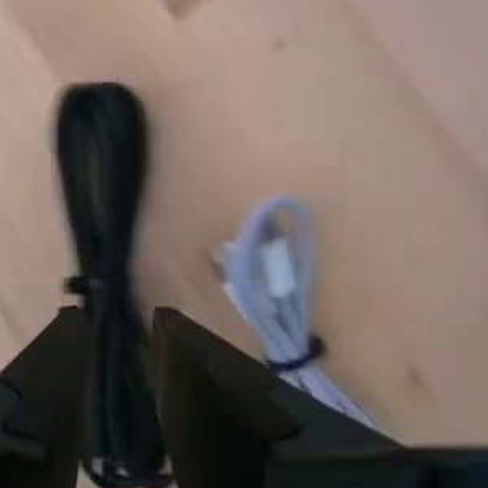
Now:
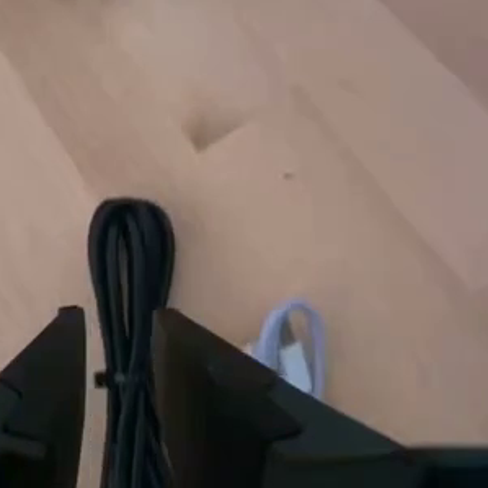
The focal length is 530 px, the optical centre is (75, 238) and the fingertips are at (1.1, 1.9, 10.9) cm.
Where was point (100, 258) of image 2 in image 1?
[63, 151]
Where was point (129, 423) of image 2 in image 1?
[104, 325]
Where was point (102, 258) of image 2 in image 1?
[65, 151]
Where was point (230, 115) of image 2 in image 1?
out of view
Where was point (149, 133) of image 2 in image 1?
out of view
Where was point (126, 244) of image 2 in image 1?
[94, 134]
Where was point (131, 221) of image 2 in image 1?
[98, 111]
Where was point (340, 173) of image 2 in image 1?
[341, 40]
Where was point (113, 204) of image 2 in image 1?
[78, 91]
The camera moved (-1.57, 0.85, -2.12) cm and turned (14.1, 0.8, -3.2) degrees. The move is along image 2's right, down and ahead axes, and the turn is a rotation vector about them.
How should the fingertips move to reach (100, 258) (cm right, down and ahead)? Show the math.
Match in image 1: (63, 151)
Lens distortion: small
With the camera's turn undone = (63, 151) rotated by (-14.1, -0.8, 3.2) degrees = (57, 281)
Disparity in x = 57 - 100 = -43 px
Pixels from centre = 57 - 75 = -18 px
Depth = (focal length · move right - pixels from centre · move ahead) / disparity = (530 · (-1.57) - (-18) · (-2.12)) / (-43) = (-832.1 - 38.16) / (-43) = -870.26 / (-43) = 20.2 cm
Right of the camera = (x - centre x) · depth / focal length = (100 - 75) · 20.2 / 530 = 1.0 cm
Down from the camera = (y - centre y) · depth / focal length = (258 - 238) · 20.2 / 530 = 0.8 cm
From the fingertips = (right, down, depth) - fingertips = (1.0, 0.8, 20.2) - (1.1, 1.9, 10.9) = (-0.1, -1.1, 9.3) cm
Between the fingers? no
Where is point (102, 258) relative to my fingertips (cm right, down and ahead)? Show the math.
Match in image 1: (65, 151)
Lens distortion: small
With the camera's turn undone = (65, 151) rotated by (-14.1, -0.8, 3.2) degrees = (59, 282)
Disparity in x = 59 - 102 = -43 px
Pixels from centre = 59 - 75 = -16 px
Depth = (focal length · move right - pixels from centre · move ahead) / disparity = (530 · (-1.57) - (-16) · (-2.12)) / (-43) = (-832.1 - 33.92) / (-43) = -866.02 / (-43) = 20.1 cm
Right of the camera = (x - centre x) · depth / focal length = (102 - 75) · 20.1 / 530 = 1.0 cm
Down from the camera = (y - centre y) · depth / focal length = (258 - 238) · 20.1 / 530 = 0.8 cm
From the fingertips = (right, down, depth) - fingertips = (1.0, 0.8, 20.1) - (1.1, 1.9, 10.9) = (-0.1, -1.1, 9.2) cm
Between the fingers? no
